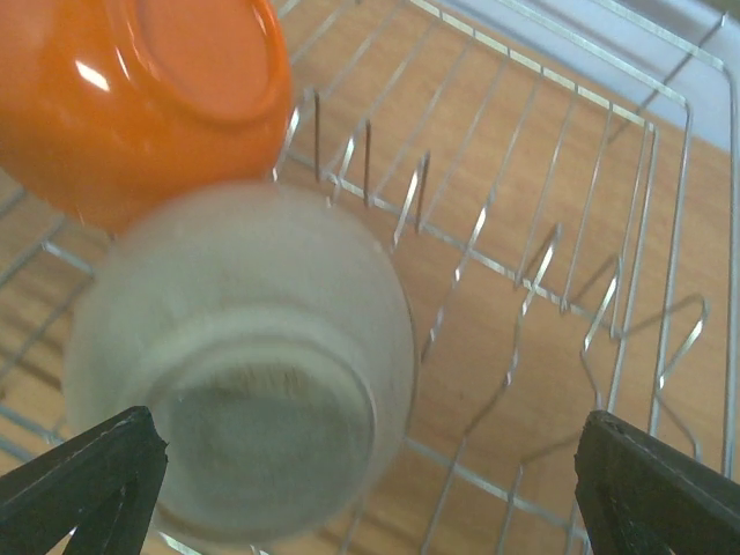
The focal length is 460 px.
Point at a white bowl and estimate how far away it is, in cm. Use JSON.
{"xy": [245, 315], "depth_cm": 10.4}
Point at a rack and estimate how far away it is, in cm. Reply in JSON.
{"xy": [464, 145], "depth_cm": 32.4}
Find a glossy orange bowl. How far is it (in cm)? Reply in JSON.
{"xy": [137, 103], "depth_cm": 13.3}
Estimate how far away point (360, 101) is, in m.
0.320
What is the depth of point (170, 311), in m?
0.104
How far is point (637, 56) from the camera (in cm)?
36.9
